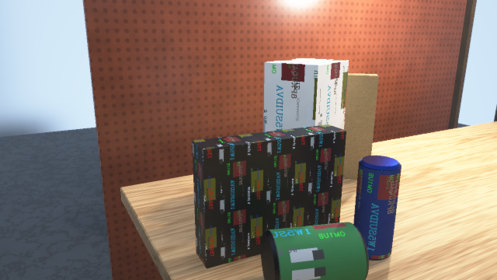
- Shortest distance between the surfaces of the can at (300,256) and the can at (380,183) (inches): 1.2
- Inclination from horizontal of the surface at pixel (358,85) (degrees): 90
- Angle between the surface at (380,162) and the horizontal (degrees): 1
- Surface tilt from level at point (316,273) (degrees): 82
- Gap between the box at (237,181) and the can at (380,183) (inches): 1.3
